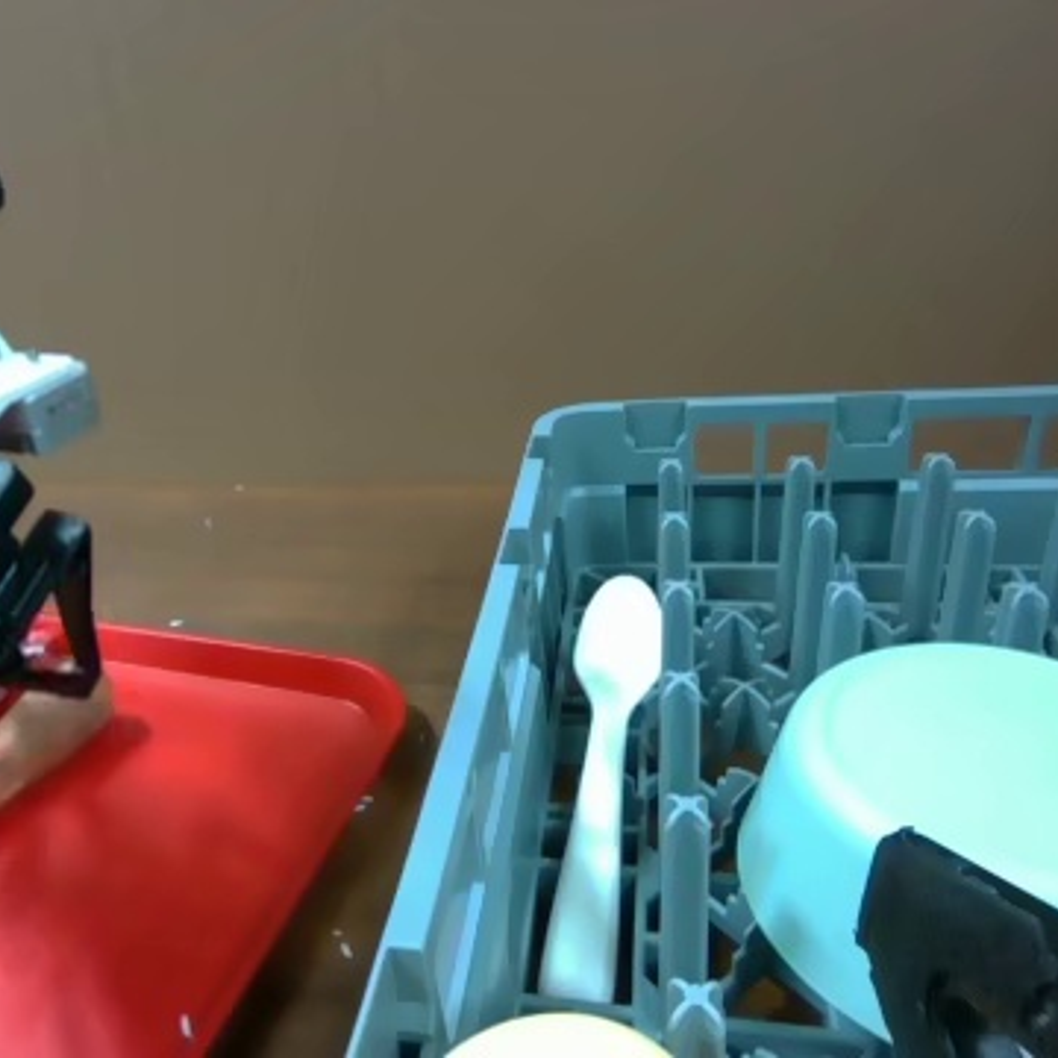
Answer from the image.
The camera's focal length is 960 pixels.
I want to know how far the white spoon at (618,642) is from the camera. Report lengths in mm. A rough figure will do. 342mm
